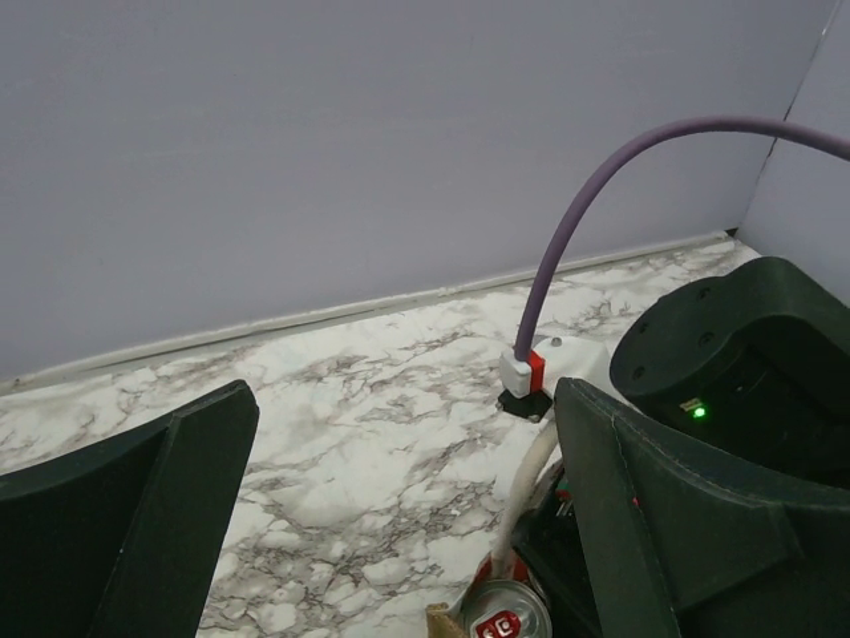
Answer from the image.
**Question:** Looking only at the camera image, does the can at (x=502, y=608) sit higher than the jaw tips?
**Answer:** No.

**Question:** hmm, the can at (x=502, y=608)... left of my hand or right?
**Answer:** Right.

